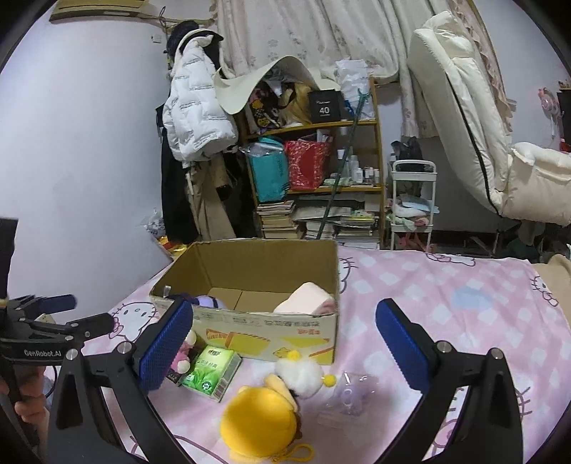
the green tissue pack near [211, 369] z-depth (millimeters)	234
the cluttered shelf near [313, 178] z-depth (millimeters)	1068
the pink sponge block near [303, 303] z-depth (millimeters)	286
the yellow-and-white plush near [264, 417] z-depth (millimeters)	161
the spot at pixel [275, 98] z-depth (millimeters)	938
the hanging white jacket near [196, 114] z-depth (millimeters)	774
